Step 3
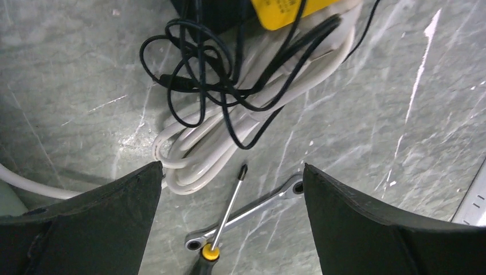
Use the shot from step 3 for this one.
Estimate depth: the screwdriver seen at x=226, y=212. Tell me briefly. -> Around 23.3cm.
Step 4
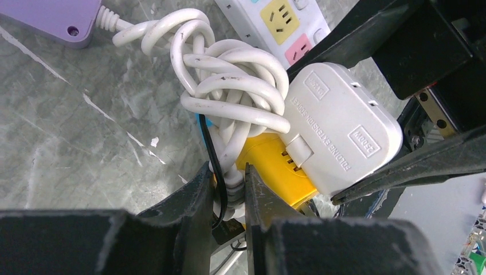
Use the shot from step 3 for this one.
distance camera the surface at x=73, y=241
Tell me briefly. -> The camera is 7.1cm from the surface at x=73, y=241.
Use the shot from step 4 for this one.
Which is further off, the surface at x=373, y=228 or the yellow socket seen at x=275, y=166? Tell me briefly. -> It would be the yellow socket seen at x=275, y=166.
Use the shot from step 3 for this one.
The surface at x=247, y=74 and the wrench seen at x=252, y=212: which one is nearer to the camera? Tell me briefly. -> The surface at x=247, y=74 is nearer the lens.
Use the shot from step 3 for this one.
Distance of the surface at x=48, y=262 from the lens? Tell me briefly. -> That's 6.3cm.
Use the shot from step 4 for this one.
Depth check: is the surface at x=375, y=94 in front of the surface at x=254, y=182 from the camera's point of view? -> no
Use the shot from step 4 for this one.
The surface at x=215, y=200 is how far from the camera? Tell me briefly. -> 10.8cm or so.
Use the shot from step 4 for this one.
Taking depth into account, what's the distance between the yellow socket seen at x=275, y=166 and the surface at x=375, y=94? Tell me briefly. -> Around 28.0cm.
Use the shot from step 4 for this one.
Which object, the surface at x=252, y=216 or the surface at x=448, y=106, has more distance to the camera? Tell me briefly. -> I'd go with the surface at x=448, y=106.
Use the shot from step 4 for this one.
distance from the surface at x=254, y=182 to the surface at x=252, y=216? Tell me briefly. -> That's roughly 3.4cm.
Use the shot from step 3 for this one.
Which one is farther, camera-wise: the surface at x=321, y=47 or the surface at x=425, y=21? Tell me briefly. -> I think the surface at x=425, y=21.
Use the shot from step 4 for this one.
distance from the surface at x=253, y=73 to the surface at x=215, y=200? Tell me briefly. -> Straight line: 6.6cm.
